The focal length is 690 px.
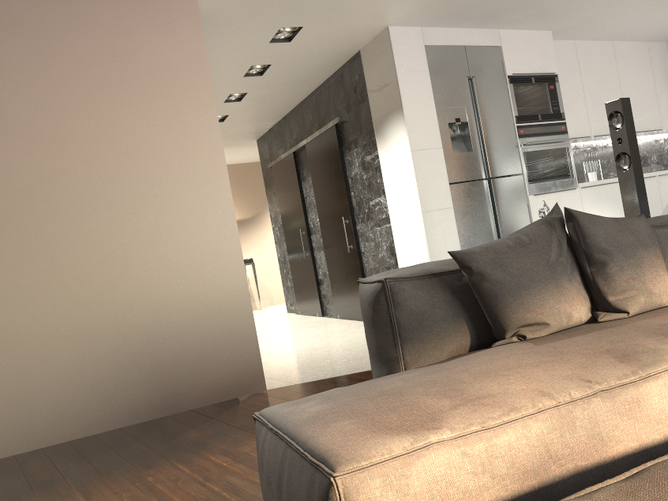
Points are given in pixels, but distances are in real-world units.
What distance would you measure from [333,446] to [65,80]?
133 inches

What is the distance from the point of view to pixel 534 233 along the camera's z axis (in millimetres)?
2207

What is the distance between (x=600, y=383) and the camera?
1544 mm

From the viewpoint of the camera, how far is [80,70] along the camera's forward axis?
13.7ft

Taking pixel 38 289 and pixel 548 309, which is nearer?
pixel 548 309

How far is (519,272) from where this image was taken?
2.10 metres

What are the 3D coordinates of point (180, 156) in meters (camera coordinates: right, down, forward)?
(-0.92, -0.57, 4.31)

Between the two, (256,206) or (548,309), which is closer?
(548,309)

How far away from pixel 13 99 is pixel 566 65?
5.17 metres

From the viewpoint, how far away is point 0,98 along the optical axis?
4.02 meters

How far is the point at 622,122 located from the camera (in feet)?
10.6

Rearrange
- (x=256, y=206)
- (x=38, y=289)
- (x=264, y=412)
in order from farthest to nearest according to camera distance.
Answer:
(x=256, y=206)
(x=38, y=289)
(x=264, y=412)

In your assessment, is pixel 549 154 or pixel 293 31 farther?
pixel 549 154

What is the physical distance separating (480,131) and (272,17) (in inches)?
82.0

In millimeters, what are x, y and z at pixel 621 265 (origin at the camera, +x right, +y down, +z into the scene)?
(911, 48, 2131)

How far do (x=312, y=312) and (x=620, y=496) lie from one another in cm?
787

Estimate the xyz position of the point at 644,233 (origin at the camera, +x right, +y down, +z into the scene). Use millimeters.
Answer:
(1071, -57, 2304)

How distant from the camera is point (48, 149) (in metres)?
4.09

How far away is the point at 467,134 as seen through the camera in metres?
5.95

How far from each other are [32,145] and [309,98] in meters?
3.99

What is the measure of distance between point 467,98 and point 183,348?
3.26 metres

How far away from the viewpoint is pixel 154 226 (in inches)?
167

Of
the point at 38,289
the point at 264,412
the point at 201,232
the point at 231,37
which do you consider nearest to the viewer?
the point at 264,412
